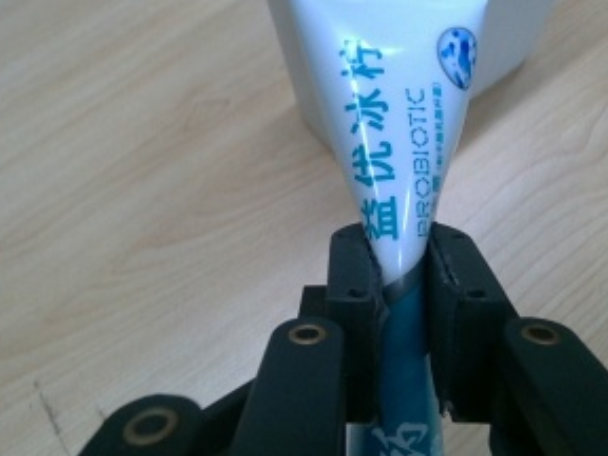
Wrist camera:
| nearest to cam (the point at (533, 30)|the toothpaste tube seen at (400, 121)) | The toothpaste tube seen at (400, 121). |
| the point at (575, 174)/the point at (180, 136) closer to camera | The point at (575, 174). |
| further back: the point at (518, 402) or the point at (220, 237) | The point at (220, 237). |
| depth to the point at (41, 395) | 0.238m. |
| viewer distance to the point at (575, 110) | 0.254m. |
